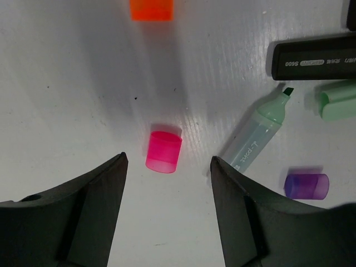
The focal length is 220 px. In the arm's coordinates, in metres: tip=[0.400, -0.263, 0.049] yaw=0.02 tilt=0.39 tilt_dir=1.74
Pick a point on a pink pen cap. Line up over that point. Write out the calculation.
Pink pen cap: at (163, 152)
Going straight down, the gripper lands at: (171, 143)
Offset right in the image ≈ -0.006 m
Offset up in the image ≈ -0.007 m
Image right, in the arm's axes = (cos(yaw), sin(yaw)) = (cos(0.02), sin(0.02)) = (1.000, 0.020)
Image up, in the arm's axes = (-sin(yaw), cos(yaw)) = (-0.020, 1.000)
Move = offset right * image right + offset up * image up = -0.006 * (1.000, 0.020) + (-0.007) * (-0.020, 1.000) = (-0.006, -0.007) m
Goal = tip + move = (0.400, -0.263) + (-0.006, -0.007) = (0.394, -0.270) m
Distance to move = sqrt((-0.006)^2 + (-0.007)^2) = 0.009 m
Lined up to begin with (within 0.02 m)? 0.009 < 0.02, so yes
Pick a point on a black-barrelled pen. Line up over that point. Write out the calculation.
Black-barrelled pen: at (315, 57)
Going straight down, the gripper lands at: (171, 143)
Offset right in the image ≈ 0.091 m
Offset up in the image ≈ 0.066 m
Image right, in the arm's axes = (cos(yaw), sin(yaw)) = (cos(0.02), sin(0.02)) = (1.000, 0.020)
Image up, in the arm's axes = (-sin(yaw), cos(yaw)) = (-0.020, 1.000)
Move = offset right * image right + offset up * image up = 0.091 * (1.000, 0.020) + 0.066 * (-0.020, 1.000) = (0.090, 0.068) m
Goal = tip + move = (0.400, -0.263) + (0.090, 0.068) = (0.490, -0.195) m
Distance to move = sqrt(0.090^2 + 0.068^2) = 0.113 m
Lined up to begin with (within 0.02 m)? 0.113 >= 0.02, so no
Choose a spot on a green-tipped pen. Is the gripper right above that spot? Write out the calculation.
Green-tipped pen: at (259, 133)
Going straight down, the gripper lands at: (171, 143)
Offset right in the image ≈ 0.066 m
Offset up in the image ≈ 0.010 m
Image right, in the arm's axes = (cos(yaw), sin(yaw)) = (cos(0.02), sin(0.02)) = (1.000, 0.020)
Image up, in the arm's axes = (-sin(yaw), cos(yaw)) = (-0.020, 1.000)
Move = offset right * image right + offset up * image up = 0.066 * (1.000, 0.020) + 0.010 * (-0.020, 1.000) = (0.066, 0.011) m
Goal = tip + move = (0.400, -0.263) + (0.066, 0.011) = (0.466, -0.252) m
Distance to move = sqrt(0.066^2 + 0.011^2) = 0.067 m
Lined up (within 0.02 m)? 0.067 >= 0.02, so no
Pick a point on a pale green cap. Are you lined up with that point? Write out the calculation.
Pale green cap: at (337, 100)
Going straight down, the gripper lands at: (171, 143)
Offset right in the image ≈ 0.115 m
Offset up in the image ≈ 0.039 m
Image right, in the arm's axes = (cos(yaw), sin(yaw)) = (cos(0.02), sin(0.02)) = (1.000, 0.020)
Image up, in the arm's axes = (-sin(yaw), cos(yaw)) = (-0.020, 1.000)
Move = offset right * image right + offset up * image up = 0.115 * (1.000, 0.020) + 0.039 * (-0.020, 1.000) = (0.114, 0.041) m
Goal = tip + move = (0.400, -0.263) + (0.114, 0.041) = (0.514, -0.222) m
Distance to move = sqrt(0.114^2 + 0.041^2) = 0.121 m
Lined up (within 0.02 m)? 0.121 >= 0.02, so no
